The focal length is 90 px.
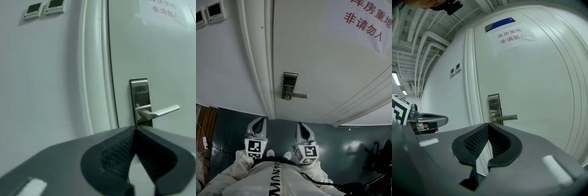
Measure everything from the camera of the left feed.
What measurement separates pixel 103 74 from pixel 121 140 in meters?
0.249

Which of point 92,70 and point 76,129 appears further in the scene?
point 76,129

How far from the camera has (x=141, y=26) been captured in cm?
28.0

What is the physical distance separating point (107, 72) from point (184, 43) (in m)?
0.397

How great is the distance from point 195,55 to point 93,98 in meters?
0.520

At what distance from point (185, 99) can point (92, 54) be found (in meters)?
0.420

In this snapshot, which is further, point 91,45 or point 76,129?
point 76,129

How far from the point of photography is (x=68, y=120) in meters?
0.326

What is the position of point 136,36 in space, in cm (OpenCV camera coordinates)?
(12.8, -23.1, 28.6)

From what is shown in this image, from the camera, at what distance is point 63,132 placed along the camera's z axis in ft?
1.084

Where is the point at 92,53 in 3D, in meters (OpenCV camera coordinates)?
(-0.023, -0.138, 0.291)

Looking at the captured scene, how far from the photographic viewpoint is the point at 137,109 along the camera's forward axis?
0.300 m

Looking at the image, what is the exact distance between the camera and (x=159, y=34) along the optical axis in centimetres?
27.6

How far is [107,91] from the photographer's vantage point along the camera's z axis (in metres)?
0.310

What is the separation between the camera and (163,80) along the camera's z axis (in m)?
0.293

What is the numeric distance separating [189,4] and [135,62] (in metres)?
0.633

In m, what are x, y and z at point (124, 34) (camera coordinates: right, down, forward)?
(0.081, -0.228, 0.289)

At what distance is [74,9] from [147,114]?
0.473 m

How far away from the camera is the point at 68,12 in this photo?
29.7cm

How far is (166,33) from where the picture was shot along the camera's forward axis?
10.75 inches
